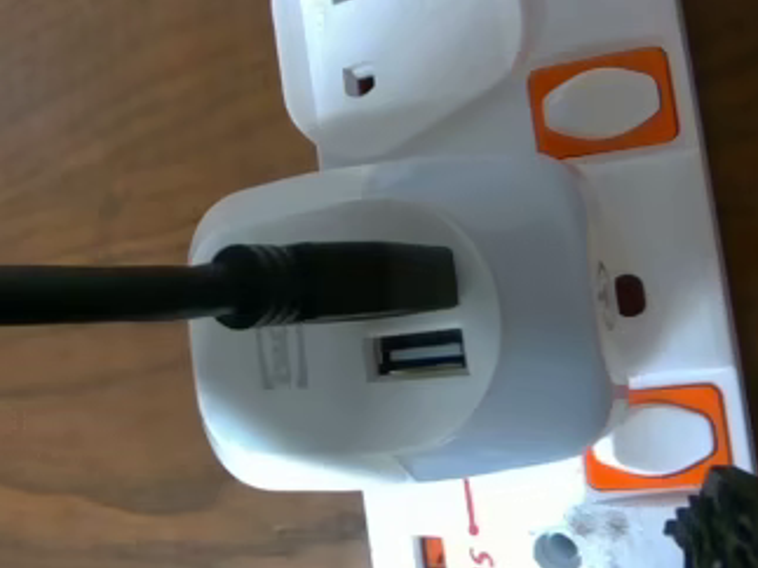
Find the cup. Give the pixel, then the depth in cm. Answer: Cup not found
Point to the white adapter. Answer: (381, 367)
